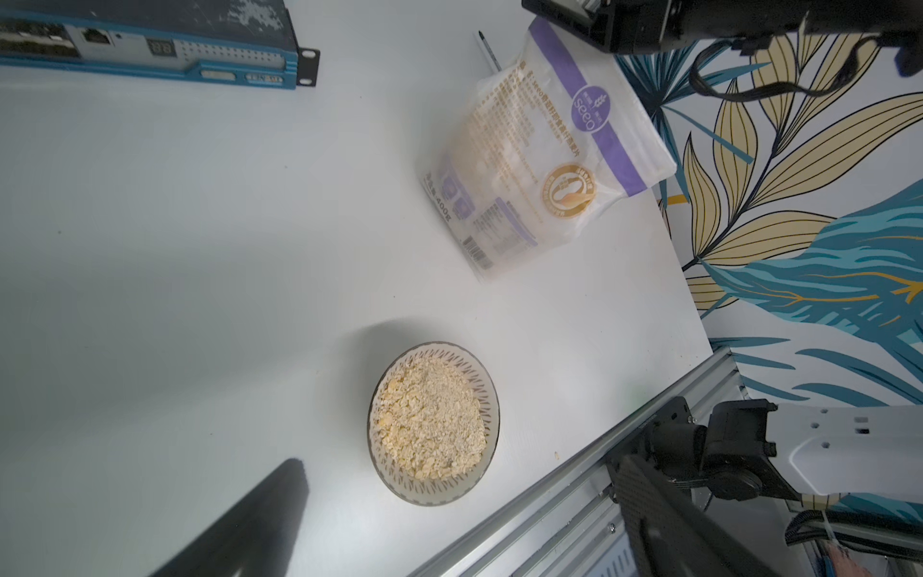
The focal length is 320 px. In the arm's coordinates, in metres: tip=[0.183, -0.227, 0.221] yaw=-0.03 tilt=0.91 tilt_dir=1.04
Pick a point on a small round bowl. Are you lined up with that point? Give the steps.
Small round bowl: at (428, 491)
Where the gripper would land if it went straight down: (328, 421)
Error right in the picture ≈ 0.069 m
Error up in the picture ≈ -0.047 m
Picture right, in the arm's axes = (cos(yaw), sin(yaw)) = (cos(-0.03), sin(-0.03)) = (1.000, -0.030)
Picture up, in the arm's axes = (-sin(yaw), cos(yaw)) = (0.030, 1.000)
Move = error right * picture right + error up * picture up = 0.069 * (1.000, -0.030) + (-0.047) * (0.030, 1.000) = (0.068, -0.049) m
Goal = tip + move = (0.183, -0.227) + (0.068, -0.049) = (0.251, -0.276) m
Distance to move = sqrt(0.068^2 + (-0.049)^2) = 0.084 m
Lined up (within 0.02 m)? 0.084 >= 0.02, so no
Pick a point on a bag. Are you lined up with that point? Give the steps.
Bag: at (555, 147)
Where the gripper would land if it went straight down: (328, 421)
Error right in the picture ≈ 0.121 m
Error up in the picture ≈ 0.193 m
Picture right, in the arm's axes = (cos(yaw), sin(yaw)) = (cos(-0.03), sin(-0.03)) = (1.000, -0.030)
Picture up, in the arm's axes = (-sin(yaw), cos(yaw)) = (0.030, 1.000)
Move = error right * picture right + error up * picture up = 0.121 * (1.000, -0.030) + 0.193 * (0.030, 1.000) = (0.127, 0.189) m
Goal = tip + move = (0.183, -0.227) + (0.127, 0.189) = (0.310, -0.038) m
Distance to move = sqrt(0.127^2 + 0.189^2) = 0.228 m
Lined up (within 0.02 m)? 0.228 >= 0.02, so no
